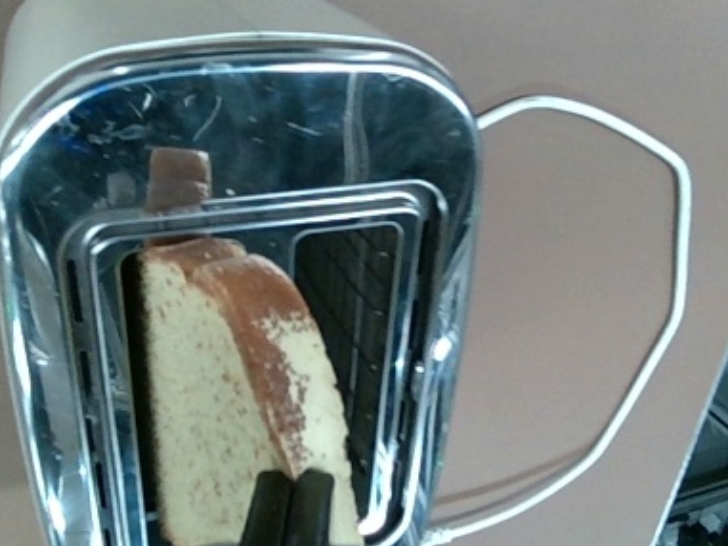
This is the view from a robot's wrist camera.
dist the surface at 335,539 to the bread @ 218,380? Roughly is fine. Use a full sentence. distance from the surface at 335,539 to the bread @ 218,380 is roughly 46 mm
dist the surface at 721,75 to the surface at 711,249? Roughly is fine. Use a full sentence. distance from the surface at 721,75 to the surface at 711,249 is roughly 147 mm
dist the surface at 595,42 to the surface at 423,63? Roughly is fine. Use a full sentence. distance from the surface at 595,42 to the surface at 423,63 is roughly 277 mm
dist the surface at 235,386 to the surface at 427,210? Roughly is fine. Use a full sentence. distance from the surface at 235,386 to the surface at 427,210 is roughly 98 mm
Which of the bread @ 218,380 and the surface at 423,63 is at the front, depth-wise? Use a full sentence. The bread @ 218,380 and the surface at 423,63 differ in depth, and the closer of them is the bread @ 218,380.
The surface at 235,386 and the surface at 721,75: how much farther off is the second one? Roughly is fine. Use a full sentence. From the camera, the surface at 721,75 is more distant than the surface at 235,386 by 337 mm.
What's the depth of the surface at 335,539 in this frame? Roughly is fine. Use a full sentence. The photo places the surface at 335,539 at a depth of 154 mm.
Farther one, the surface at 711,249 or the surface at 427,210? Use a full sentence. Between the surface at 427,210 and the surface at 711,249, the one that lies farther from the camera is the surface at 711,249.
